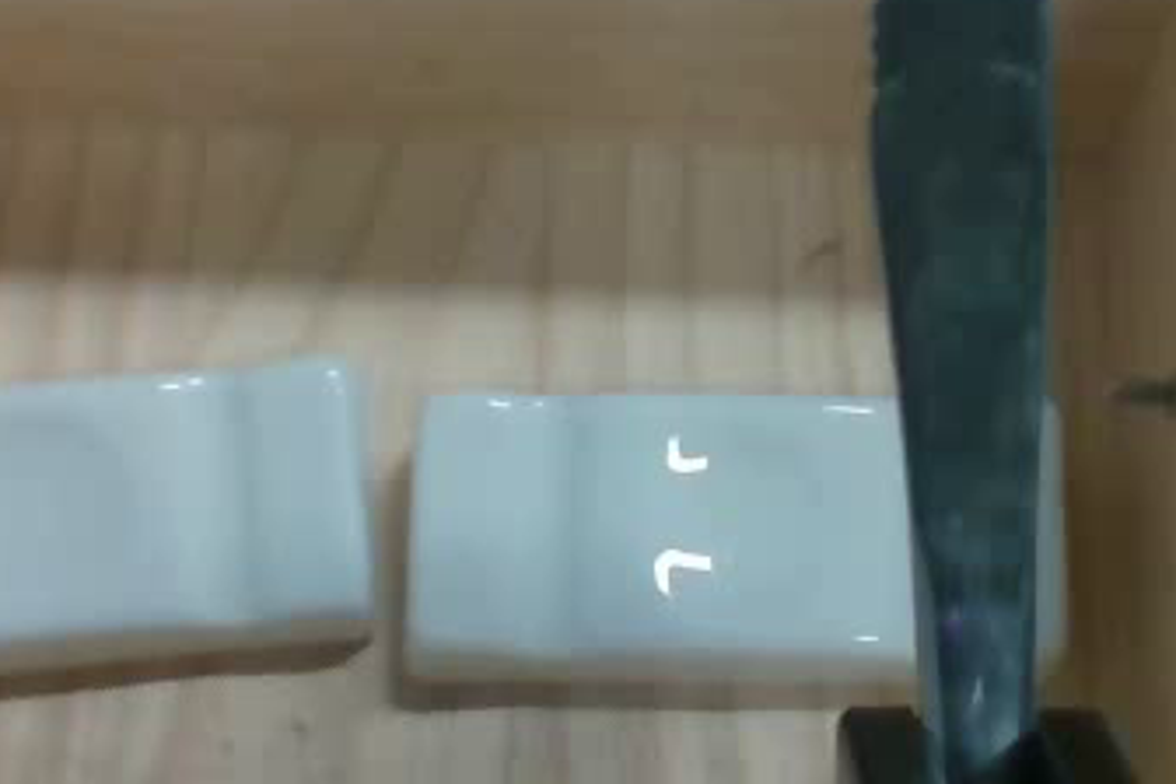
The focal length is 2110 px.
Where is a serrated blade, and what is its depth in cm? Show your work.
Pixel: (964, 110)
Edges: (880, 225), (1048, 225)
Span in the image = 1048 - 880 = 168 px
True span ~ 1.4 cm
Depth = focal length * true span / span in the image = 2110 * 1.4 / 168 = 17.6 cm
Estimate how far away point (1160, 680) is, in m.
0.316
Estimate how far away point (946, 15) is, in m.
0.175
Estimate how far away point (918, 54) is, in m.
0.176
